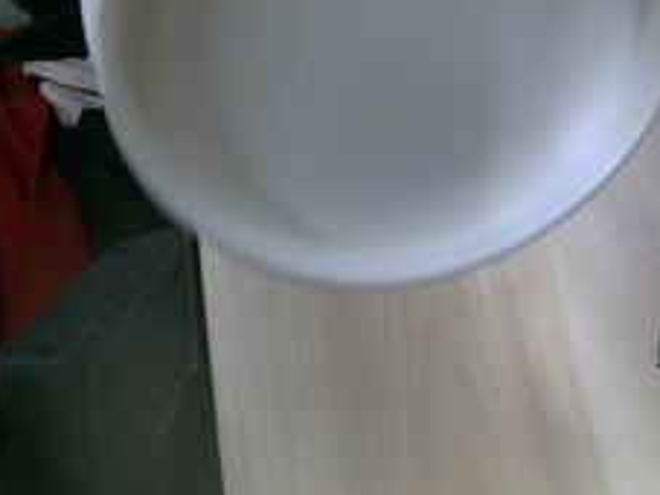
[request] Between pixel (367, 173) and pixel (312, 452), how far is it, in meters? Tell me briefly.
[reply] The straight-line distance between pixel (312, 452) and pixel (367, 173) is 0.13 meters.
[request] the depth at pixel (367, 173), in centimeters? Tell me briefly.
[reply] From the lens, pixel (367, 173) is about 8 centimeters away.
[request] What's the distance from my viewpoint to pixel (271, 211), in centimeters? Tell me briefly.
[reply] Seen from the camera, pixel (271, 211) lies at a depth of 8 centimeters.
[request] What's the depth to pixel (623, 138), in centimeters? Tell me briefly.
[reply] Seen from the camera, pixel (623, 138) lies at a depth of 7 centimeters.
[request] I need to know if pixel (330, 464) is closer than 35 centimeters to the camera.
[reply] yes
